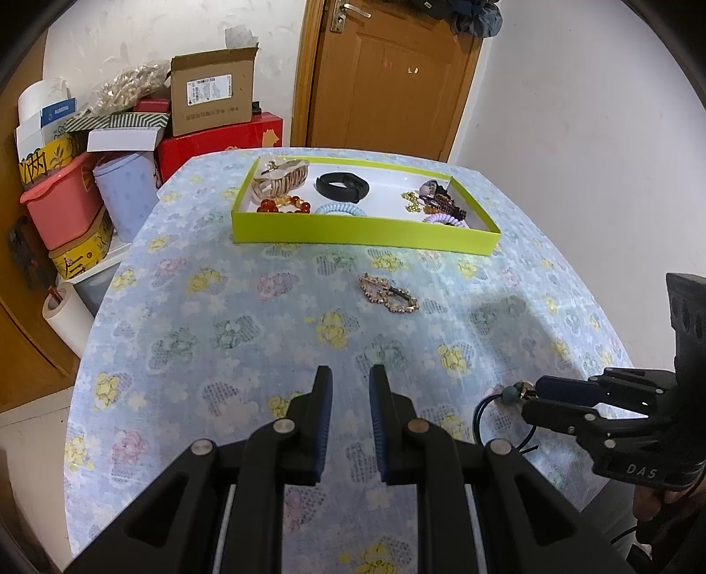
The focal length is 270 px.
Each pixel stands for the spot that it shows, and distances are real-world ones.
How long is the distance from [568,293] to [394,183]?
0.941 ft

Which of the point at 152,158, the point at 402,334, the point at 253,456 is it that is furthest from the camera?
the point at 152,158

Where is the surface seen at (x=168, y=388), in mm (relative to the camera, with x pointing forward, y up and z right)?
(137, -54, -114)

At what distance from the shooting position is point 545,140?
825 mm

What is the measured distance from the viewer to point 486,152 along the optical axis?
1.16 meters

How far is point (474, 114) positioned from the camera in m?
1.12

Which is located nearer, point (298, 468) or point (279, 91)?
point (298, 468)

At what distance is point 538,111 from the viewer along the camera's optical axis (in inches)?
30.86

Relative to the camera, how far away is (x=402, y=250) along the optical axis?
0.855 feet

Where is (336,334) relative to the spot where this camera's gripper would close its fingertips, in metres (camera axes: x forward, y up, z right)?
(0.055, 0.013, -0.009)

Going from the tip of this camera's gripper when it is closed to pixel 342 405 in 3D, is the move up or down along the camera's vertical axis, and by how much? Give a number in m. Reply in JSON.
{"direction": "down", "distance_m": 0.026}

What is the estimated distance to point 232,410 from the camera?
13.9 cm

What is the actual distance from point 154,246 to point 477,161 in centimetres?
155.3

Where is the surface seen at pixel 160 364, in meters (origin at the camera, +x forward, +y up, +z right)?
(0.146, -0.041, -0.126)

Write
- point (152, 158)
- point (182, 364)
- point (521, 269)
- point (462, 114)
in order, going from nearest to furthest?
point (182, 364) < point (521, 269) < point (152, 158) < point (462, 114)

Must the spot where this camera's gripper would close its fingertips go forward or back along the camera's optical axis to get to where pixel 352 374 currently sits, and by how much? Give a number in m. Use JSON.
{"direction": "forward", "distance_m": 0.037}

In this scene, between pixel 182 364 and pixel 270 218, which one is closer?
pixel 182 364

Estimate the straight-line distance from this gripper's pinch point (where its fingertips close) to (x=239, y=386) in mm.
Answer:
71

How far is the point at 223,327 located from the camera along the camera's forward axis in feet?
0.57

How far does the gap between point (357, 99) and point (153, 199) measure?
82.0 centimetres

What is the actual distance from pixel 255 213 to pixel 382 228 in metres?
0.11

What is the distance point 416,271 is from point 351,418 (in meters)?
0.15

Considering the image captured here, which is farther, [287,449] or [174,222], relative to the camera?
[174,222]

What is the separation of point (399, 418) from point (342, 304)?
12.7 cm

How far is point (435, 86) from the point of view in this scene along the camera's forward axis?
92.6cm

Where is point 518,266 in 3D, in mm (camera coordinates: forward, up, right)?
(283, 44, 206)

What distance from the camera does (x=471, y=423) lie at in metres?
0.15
